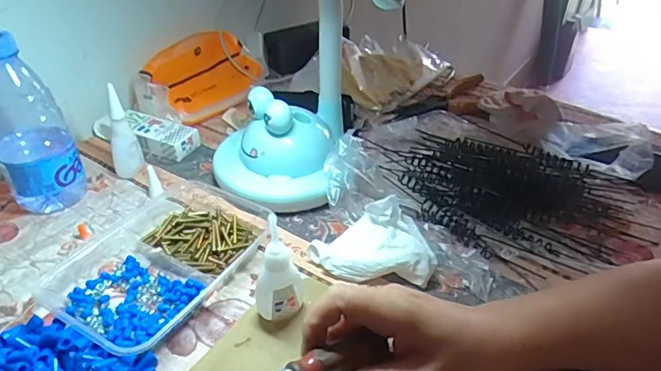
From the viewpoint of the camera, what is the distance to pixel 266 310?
1.201ft

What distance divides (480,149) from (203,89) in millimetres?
359

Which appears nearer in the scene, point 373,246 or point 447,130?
point 373,246

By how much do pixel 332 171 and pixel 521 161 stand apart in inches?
8.54

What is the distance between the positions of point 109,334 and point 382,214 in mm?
224

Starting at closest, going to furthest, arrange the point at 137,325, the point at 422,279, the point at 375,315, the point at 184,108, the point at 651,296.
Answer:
the point at 375,315 → the point at 651,296 → the point at 137,325 → the point at 422,279 → the point at 184,108

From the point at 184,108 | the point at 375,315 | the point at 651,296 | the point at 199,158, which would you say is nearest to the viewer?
the point at 375,315

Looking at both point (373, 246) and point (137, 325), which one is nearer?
point (137, 325)

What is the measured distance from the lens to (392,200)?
40.9 cm

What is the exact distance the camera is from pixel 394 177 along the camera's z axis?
510 mm

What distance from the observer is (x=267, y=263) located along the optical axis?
13.38 inches

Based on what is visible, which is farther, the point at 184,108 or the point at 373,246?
the point at 184,108

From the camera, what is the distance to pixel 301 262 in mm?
423

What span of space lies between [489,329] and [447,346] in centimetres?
3.1

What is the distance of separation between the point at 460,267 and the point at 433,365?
14.7 centimetres

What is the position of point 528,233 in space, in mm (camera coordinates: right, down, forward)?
(179, 43, 447)

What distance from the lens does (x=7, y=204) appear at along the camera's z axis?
48.7cm

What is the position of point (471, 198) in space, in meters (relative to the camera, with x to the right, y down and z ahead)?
(0.137, 0.012, 0.480)

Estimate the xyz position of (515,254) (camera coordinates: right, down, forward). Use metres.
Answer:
(0.162, 0.061, 0.432)

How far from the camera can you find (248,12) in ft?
2.407

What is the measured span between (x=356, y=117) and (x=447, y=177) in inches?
6.64

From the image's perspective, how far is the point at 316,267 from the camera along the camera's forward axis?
1.368 ft

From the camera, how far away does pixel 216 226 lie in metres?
0.436
